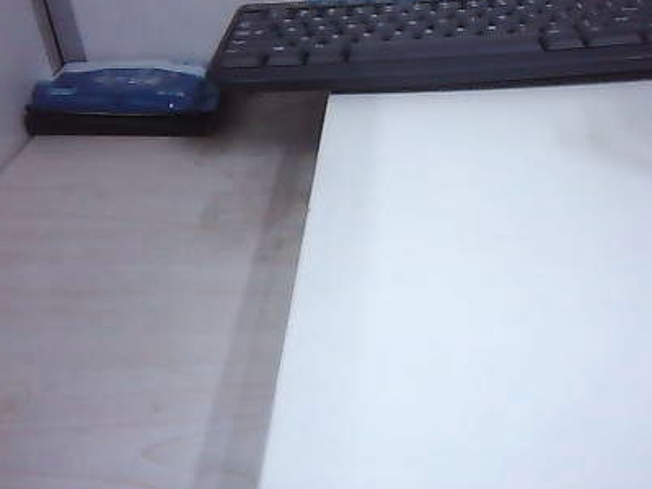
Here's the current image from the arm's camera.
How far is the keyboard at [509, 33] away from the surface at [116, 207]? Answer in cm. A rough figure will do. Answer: approximately 26 cm
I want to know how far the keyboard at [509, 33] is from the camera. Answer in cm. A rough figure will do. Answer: approximately 44 cm
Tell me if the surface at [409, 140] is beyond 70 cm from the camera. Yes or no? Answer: no
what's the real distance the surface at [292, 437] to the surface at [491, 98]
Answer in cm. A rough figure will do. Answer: approximately 27 cm
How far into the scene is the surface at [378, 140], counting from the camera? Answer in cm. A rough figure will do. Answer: approximately 38 cm
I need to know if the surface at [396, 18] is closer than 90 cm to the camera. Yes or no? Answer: yes
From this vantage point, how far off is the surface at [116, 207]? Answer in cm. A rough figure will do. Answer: approximately 45 cm
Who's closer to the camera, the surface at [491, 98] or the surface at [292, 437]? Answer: the surface at [292, 437]
